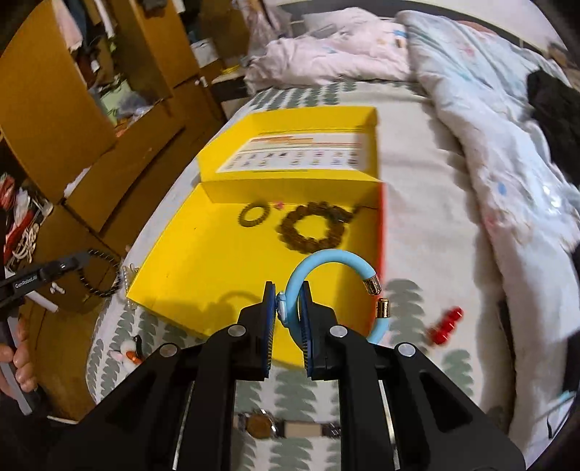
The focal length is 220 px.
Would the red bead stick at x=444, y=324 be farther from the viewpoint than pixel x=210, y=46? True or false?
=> false
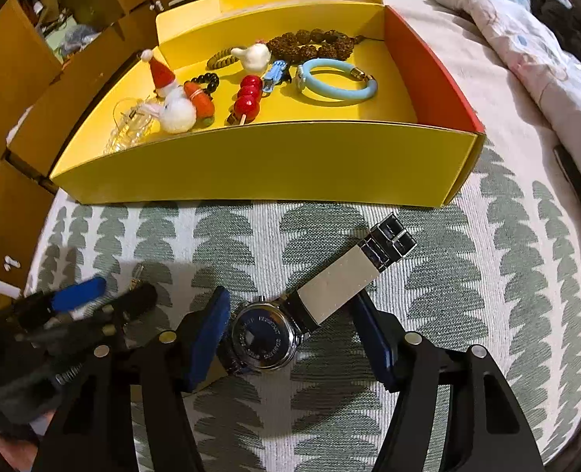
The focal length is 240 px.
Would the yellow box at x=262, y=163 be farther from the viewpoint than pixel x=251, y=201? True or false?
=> false
